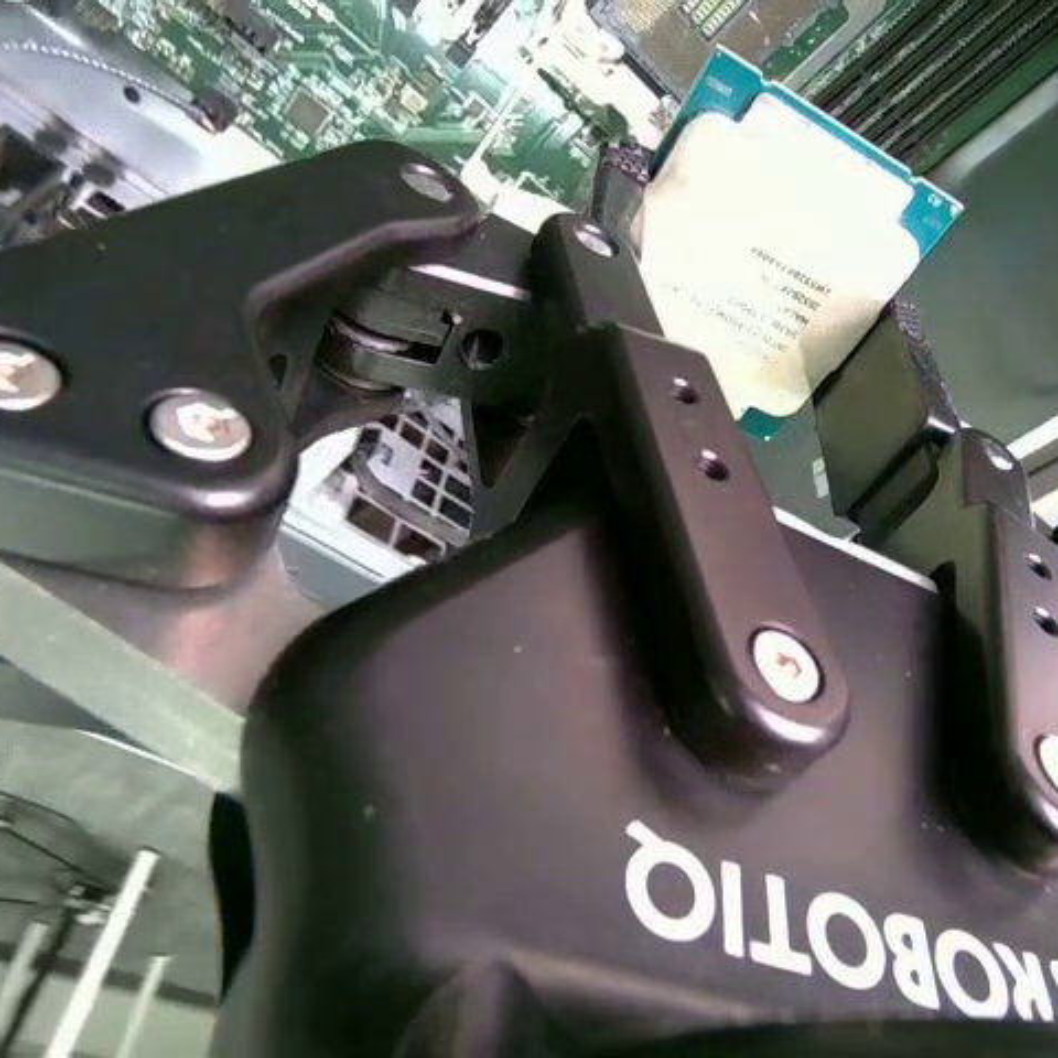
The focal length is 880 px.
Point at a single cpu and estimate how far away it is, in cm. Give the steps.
Position in the image: (799, 221)
Edge pixels: (653, 159), (868, 328)
Span in the image = √((868 - 653)² + (328 - 159)²) = 273 px
True span ≈ 4.1 cm
Depth = focal length · true span / span in the image = 880 · 4.1 / 273 = 13.2 cm
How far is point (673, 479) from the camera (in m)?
0.07
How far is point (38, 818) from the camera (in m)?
2.66
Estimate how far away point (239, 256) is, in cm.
7.3
